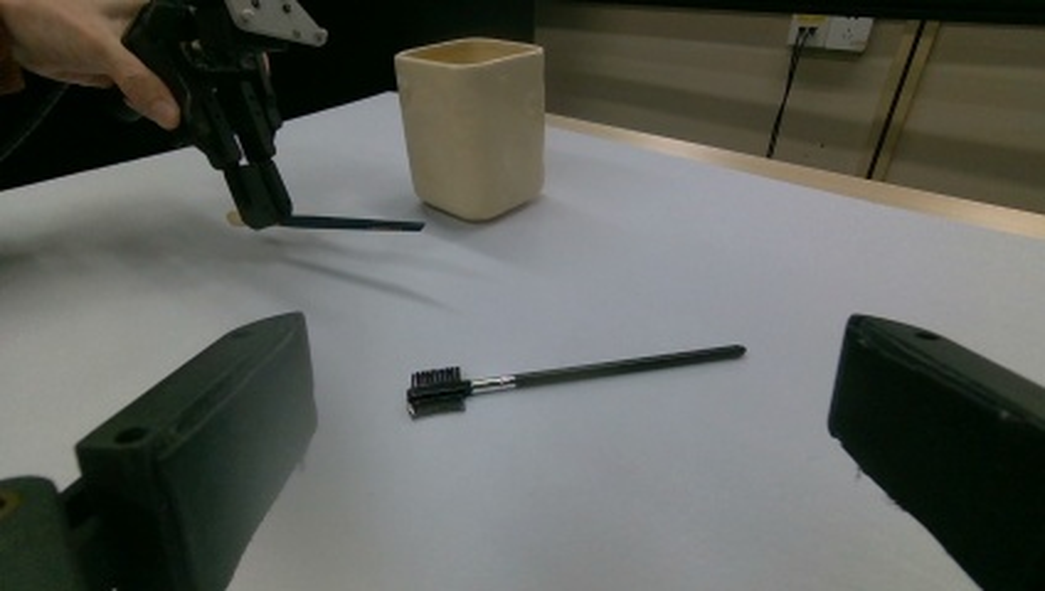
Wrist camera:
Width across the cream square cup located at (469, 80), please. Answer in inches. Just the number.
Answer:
3.8
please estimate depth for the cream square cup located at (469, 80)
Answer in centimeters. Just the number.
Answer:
32.7
